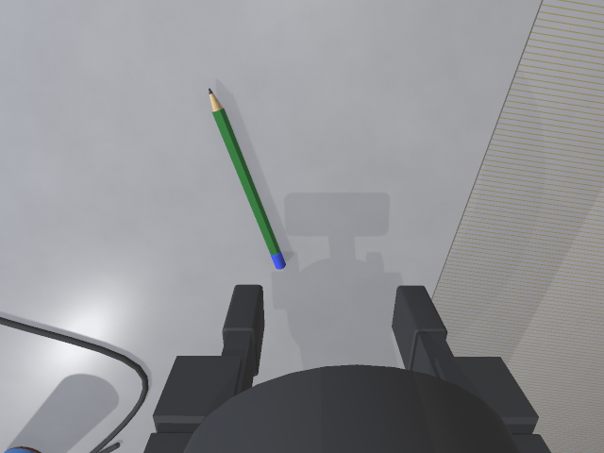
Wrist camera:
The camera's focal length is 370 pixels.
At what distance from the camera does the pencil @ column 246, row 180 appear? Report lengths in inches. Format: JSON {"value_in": 10.7}
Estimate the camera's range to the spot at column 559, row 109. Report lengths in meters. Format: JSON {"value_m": 1.069}
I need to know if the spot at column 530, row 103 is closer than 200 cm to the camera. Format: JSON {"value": true}
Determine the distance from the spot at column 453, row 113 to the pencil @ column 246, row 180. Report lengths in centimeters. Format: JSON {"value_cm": 15.1}
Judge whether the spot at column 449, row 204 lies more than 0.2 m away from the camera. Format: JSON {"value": true}
